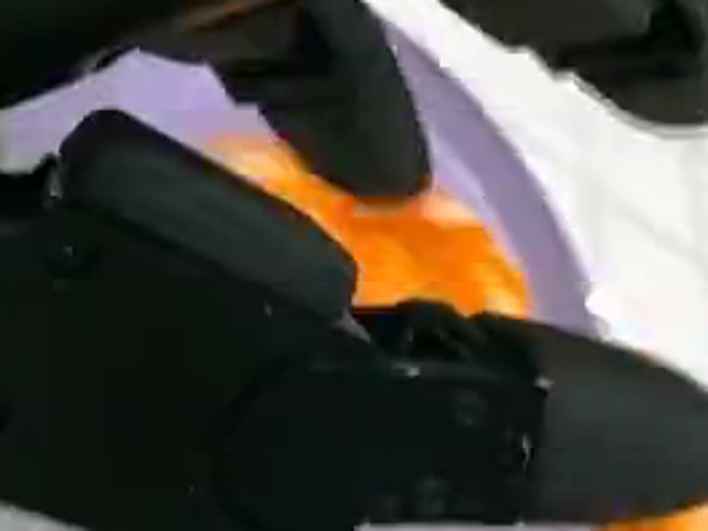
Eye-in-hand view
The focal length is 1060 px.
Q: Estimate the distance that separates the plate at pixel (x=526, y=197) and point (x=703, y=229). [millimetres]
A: 214 mm or so.
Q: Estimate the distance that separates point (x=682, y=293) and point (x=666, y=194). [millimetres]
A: 67 mm or so.
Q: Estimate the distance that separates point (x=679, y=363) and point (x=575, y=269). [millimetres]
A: 127 mm or so.
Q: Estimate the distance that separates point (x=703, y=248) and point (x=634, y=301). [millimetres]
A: 100 mm or so.
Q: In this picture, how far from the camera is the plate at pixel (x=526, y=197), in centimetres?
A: Approximately 37.2 cm.
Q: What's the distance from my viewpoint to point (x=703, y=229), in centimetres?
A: Estimated at 54.6 cm.
